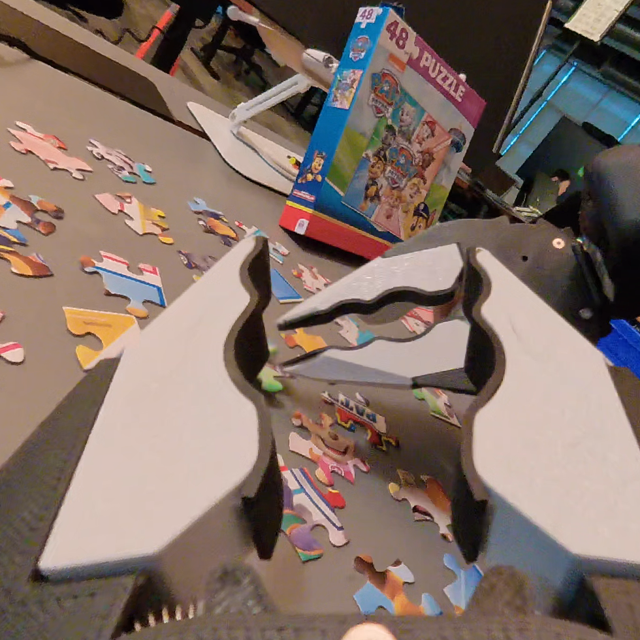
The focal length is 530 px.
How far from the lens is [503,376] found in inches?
3.46

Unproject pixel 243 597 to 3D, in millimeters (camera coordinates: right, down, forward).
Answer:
(-8, 30, 61)

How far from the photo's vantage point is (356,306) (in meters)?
0.269

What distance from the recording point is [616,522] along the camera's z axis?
0.209ft

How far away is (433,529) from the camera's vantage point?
0.928 feet

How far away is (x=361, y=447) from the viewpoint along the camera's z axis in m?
0.302

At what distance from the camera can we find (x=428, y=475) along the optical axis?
321 millimetres

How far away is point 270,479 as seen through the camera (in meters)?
0.074

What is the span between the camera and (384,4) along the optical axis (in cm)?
47.4

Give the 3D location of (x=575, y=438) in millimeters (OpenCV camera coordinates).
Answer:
(39, 17, 75)

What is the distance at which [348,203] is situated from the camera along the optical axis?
49.5 centimetres
